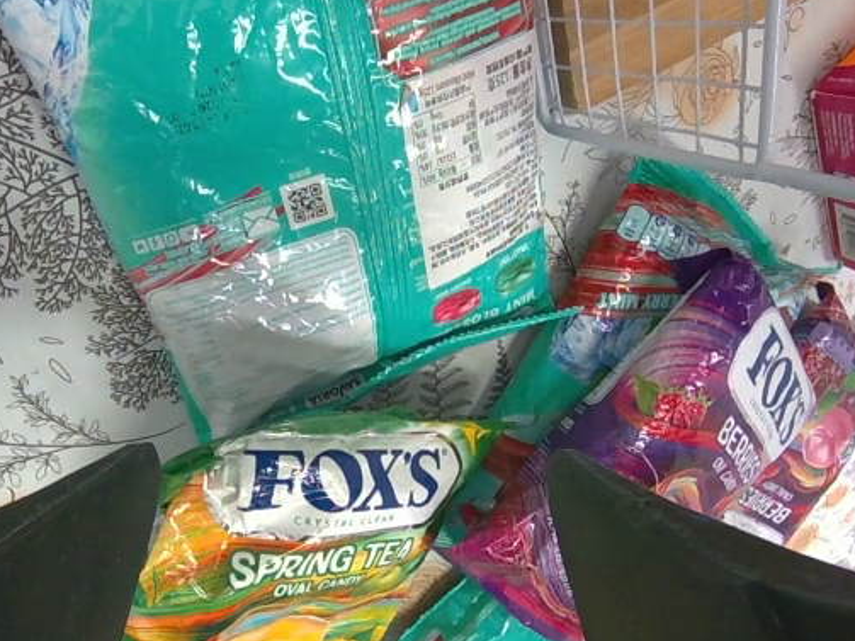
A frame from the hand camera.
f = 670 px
[request] how far forward along the tool axis is the teal bag at (320, 187) relative to the finger tips
Answer in m.
[reply] Moving straight along its axis, the tool tip reaches the level of the teal bag at (320, 187) after 0.063 meters.
[request] how far in front of the tool tip is the purple bag at (711, 408), along the approach
Answer in m.
[reply] The remaining forward travel before the fingers are even with the purple bag at (711, 408) is 0.058 meters.
[request] What is the projected distance from the fingertips to the Spring Tea bag at (294, 561) along the approach direction? Answer in m.
[reply] The axial distance from the jaws to the Spring Tea bag at (294, 561) is 0.006 meters.
[request] Side offset from my fingertips to the teal bag at (320, 187)? Answer in m.
[reply] In the left-right direction, the teal bag at (320, 187) is displaced from the claw by 0.008 meters left.
[request] Should the end effector go left or right so it's aligned with the purple bag at (711, 408)?
[reply] The lateral correction needed for the purple bag at (711, 408) is to the right.
